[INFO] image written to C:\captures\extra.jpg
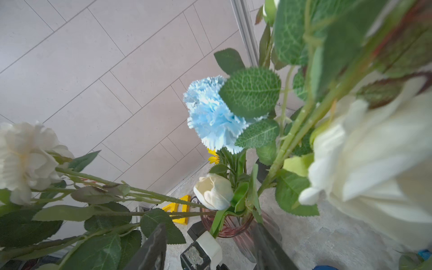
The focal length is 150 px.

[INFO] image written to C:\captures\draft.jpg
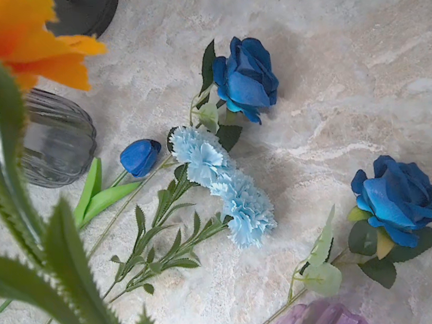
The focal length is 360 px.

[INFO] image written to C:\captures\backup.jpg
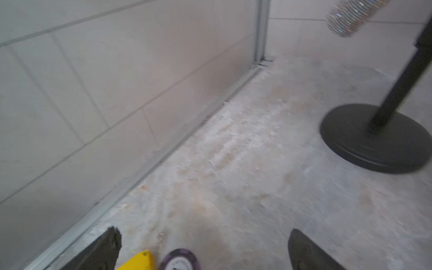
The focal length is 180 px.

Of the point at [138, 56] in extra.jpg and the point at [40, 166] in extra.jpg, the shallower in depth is the point at [40, 166] in extra.jpg.
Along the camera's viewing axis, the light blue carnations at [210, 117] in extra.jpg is 121 millimetres out.
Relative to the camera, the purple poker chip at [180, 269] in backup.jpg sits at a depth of 158 millimetres.
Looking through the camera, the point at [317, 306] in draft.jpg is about 309 millimetres away.
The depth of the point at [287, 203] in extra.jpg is 124 millimetres.
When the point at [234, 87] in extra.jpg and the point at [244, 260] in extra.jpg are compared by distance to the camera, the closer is the point at [234, 87] in extra.jpg.
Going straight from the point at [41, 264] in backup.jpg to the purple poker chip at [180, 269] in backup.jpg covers 163 millimetres.
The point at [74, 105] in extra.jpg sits 446 millimetres from the camera.
